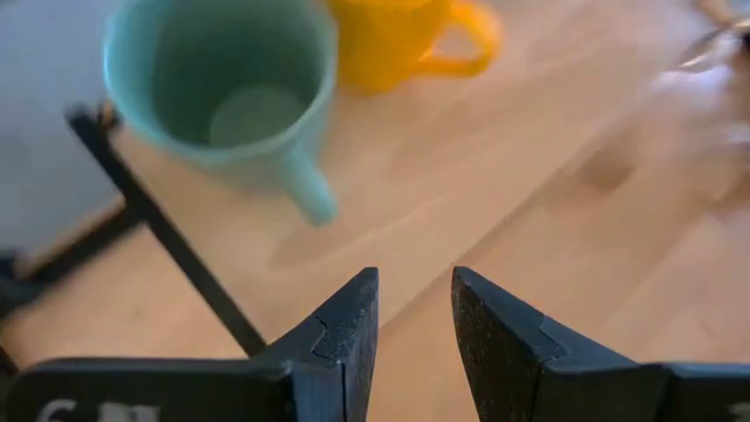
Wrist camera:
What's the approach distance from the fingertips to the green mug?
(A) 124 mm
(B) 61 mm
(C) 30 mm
A

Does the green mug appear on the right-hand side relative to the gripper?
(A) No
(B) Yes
A

